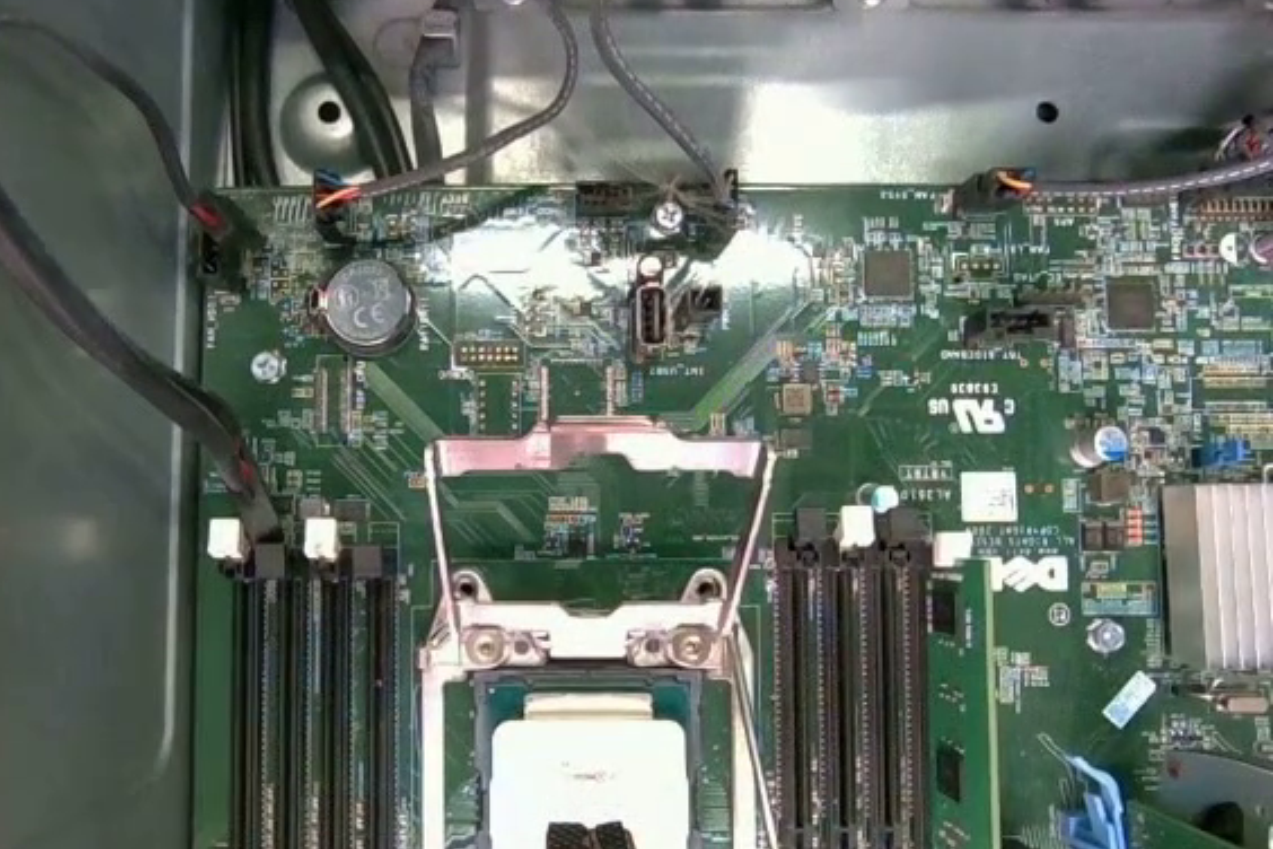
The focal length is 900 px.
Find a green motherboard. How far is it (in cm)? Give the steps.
Position in the image: (879, 418)
Edges: (198, 594), (1164, 599)
Size in pixels = sqrt((1164 - 198)^2 + (599 - 594)^2) = 966 px
True size ≈ 22.4 cm
Distance from the camera = focal length * true size / size in pixels = 900 * 22.4 / 966 = 20.9 cm
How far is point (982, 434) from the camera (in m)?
0.208
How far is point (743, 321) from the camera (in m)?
0.210
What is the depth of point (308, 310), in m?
0.207
